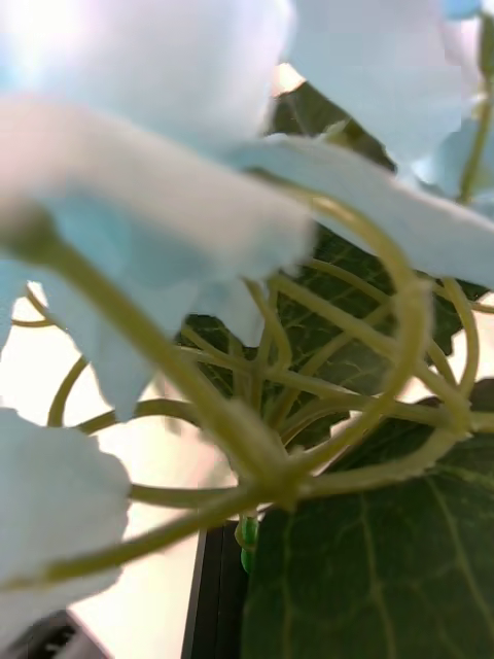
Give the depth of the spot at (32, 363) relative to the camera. 41.8 centimetres.
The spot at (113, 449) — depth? 36.1 centimetres.
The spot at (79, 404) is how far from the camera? 38.6 centimetres.
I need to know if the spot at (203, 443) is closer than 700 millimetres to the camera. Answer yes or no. Yes.
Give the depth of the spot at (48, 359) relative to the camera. 40.7 centimetres.
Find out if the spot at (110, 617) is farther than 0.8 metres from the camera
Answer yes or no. No.
